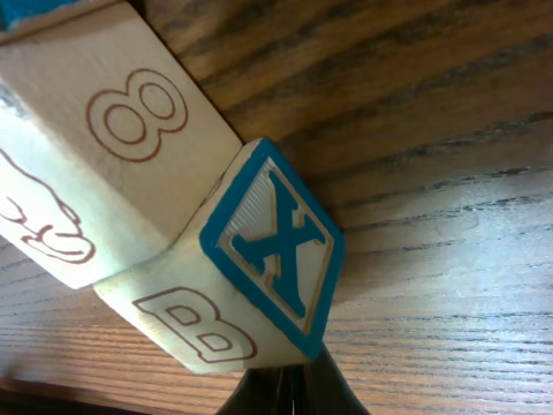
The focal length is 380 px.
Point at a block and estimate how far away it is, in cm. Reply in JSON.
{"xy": [227, 297], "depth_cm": 5.7}
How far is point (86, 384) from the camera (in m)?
0.210
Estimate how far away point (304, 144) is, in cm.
7.1
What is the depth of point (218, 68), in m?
0.066
